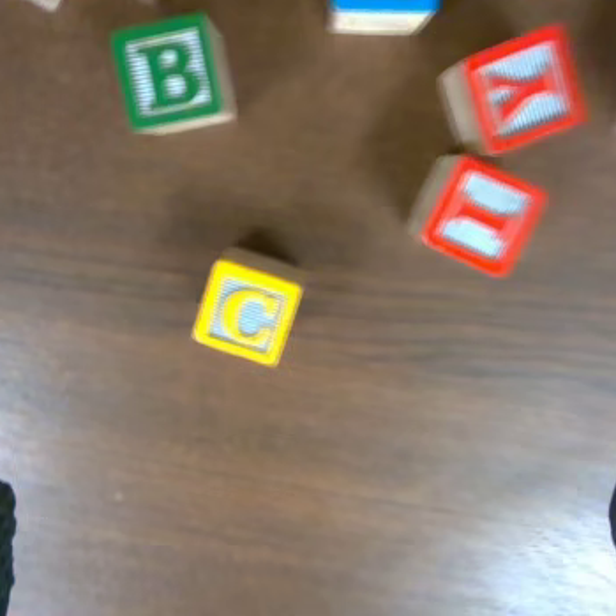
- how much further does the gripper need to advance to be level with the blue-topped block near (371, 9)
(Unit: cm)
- 11.8 centimeters.
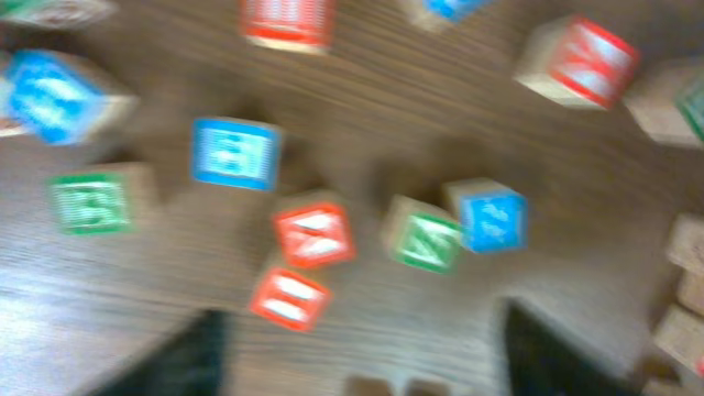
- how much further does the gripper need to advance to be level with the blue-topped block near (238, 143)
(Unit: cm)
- 9.2 centimeters.
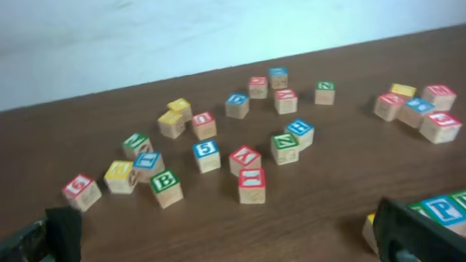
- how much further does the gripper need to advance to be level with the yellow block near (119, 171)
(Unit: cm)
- 23.1 centimeters.
